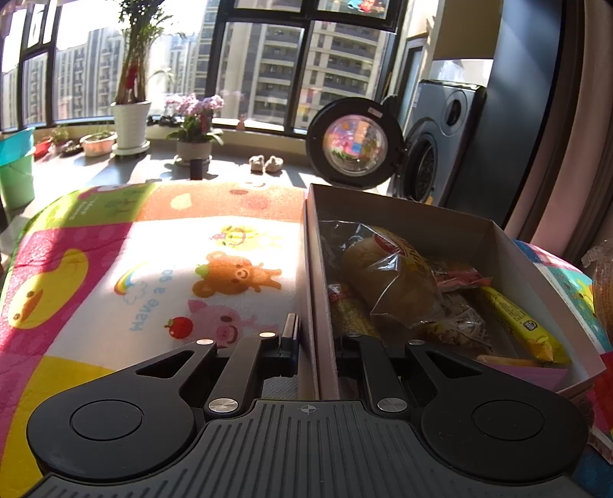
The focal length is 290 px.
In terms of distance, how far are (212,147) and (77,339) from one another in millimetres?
2182

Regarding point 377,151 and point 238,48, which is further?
point 238,48

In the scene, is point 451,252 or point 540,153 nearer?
point 451,252

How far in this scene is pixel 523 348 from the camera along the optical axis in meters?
0.158

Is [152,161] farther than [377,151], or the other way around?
[152,161]

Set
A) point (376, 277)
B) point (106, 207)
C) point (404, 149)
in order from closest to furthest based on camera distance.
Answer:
point (376, 277) < point (106, 207) < point (404, 149)

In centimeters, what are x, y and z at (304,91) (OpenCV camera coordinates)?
(-1.7, -127.4, 202.5)

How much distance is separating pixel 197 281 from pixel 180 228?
9.3 cm

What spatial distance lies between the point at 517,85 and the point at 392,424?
35.59 inches

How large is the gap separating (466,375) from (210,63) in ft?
8.002

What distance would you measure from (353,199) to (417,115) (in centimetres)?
126.4

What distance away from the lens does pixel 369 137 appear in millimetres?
1397

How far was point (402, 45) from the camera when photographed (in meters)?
1.606

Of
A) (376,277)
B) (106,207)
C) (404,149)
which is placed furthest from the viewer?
(404,149)

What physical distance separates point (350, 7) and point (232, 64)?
1.016m

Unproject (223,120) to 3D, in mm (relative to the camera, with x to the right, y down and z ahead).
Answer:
(-679, -1078, 2110)

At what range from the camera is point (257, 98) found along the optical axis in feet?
6.762

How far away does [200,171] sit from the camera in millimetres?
1756

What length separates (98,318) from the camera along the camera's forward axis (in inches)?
6.60

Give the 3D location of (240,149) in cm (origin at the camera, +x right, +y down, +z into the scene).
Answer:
(-52.7, -81.1, 212.2)

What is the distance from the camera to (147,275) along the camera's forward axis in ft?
0.697

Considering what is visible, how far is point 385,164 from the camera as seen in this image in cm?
140.8

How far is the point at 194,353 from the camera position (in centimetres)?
8.1
